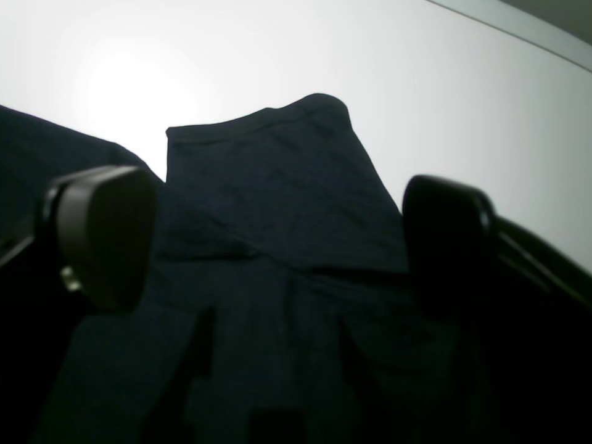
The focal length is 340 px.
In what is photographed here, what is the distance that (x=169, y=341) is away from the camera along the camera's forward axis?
243 mm

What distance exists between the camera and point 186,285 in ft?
0.84

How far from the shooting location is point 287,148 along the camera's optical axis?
1.054ft

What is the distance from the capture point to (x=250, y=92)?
335mm

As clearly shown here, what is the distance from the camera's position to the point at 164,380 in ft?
0.76

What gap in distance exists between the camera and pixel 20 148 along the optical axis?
257 mm

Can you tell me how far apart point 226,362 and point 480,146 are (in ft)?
1.12

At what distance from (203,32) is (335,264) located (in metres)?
0.27

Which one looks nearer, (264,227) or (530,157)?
(264,227)

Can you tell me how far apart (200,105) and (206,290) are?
17.5cm

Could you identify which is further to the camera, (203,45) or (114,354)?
(203,45)

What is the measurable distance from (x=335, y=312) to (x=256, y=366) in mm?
77

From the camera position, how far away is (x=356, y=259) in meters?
0.29

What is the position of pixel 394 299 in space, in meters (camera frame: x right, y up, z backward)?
(0.082, -0.065, -0.289)

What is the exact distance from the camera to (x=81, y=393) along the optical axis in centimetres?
22.0

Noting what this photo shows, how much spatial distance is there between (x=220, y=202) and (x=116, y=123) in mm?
118

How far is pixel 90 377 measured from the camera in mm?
223

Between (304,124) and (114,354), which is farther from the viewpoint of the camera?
(304,124)

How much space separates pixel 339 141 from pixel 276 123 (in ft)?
0.21

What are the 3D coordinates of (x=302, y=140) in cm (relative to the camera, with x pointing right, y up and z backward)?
(0.6, 7.8, -32.8)

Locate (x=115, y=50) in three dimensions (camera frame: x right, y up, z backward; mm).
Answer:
(-173, 164, -313)
